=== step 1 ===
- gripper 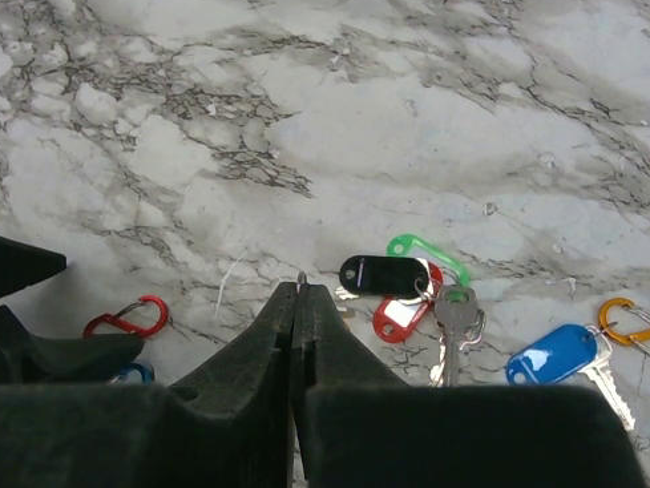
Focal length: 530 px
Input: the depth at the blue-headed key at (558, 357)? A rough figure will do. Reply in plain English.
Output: 26 centimeters or so.
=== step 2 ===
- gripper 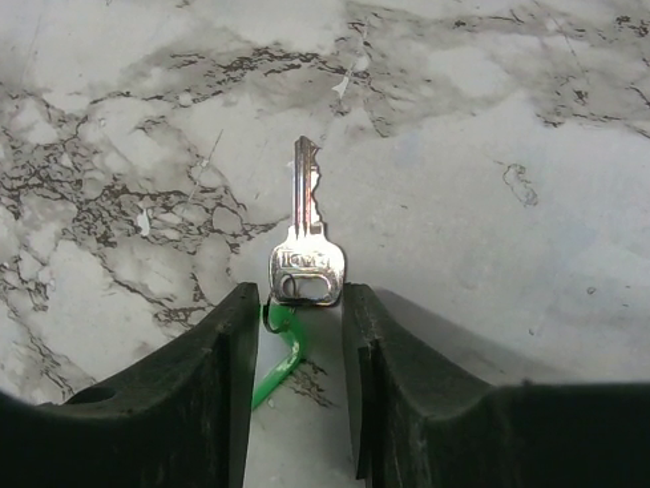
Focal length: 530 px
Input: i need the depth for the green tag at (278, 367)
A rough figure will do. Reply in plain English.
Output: Depth: 16 centimeters.
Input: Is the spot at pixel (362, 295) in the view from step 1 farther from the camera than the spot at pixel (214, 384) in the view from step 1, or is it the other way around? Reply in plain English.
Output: The spot at pixel (362, 295) in the view from step 1 is further.
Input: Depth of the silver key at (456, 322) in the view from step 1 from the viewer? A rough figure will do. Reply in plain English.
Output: It's roughly 27 centimeters from the lens.
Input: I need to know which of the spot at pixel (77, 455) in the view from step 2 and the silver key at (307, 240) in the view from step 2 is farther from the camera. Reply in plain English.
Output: I think the silver key at (307, 240) in the view from step 2.
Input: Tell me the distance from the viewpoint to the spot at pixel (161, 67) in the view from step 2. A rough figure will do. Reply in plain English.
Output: Roughly 19 centimeters.
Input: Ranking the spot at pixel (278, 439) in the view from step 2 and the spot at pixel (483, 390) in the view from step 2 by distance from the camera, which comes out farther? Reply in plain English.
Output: I think the spot at pixel (278, 439) in the view from step 2.
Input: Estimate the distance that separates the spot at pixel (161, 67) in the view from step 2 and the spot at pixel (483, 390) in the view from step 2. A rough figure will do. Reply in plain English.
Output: roughly 17 centimeters
